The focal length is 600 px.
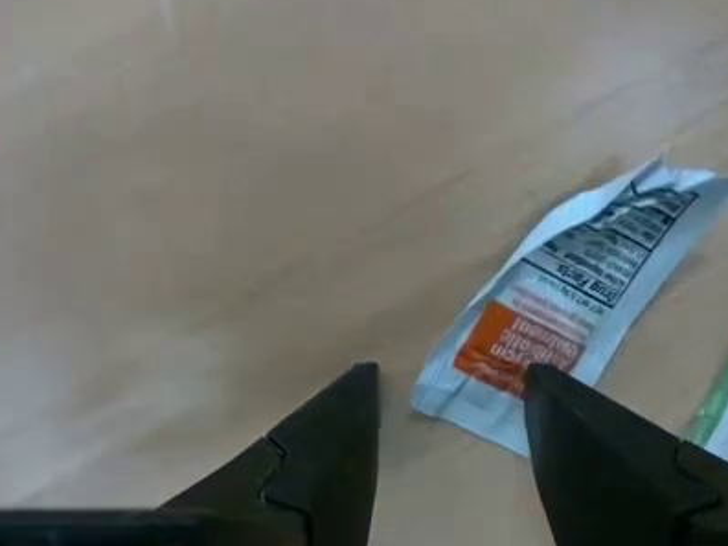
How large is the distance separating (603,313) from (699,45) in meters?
0.050

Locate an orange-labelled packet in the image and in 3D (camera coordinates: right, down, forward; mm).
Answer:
(561,307), at (37, 7, 109)

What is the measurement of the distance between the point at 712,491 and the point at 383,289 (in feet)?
0.205

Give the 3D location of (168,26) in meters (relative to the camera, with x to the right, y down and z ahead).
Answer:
(-0.032, -0.040, 0.099)

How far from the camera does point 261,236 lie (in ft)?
0.347

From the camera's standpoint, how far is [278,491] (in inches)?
2.41

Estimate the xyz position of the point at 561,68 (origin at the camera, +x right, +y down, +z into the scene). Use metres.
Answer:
(0.034, -0.035, 0.102)

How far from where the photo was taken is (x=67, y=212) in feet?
0.342

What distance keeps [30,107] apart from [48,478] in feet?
0.219

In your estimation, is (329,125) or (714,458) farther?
(329,125)

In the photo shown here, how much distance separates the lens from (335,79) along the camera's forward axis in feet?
0.332

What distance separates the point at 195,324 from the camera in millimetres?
108

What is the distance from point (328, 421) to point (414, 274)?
1.47 inches

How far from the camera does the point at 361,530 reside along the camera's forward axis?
8.8 centimetres

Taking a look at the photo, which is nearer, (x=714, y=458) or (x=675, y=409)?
(x=714, y=458)

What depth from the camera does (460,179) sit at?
10.5cm

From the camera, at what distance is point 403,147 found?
0.340ft
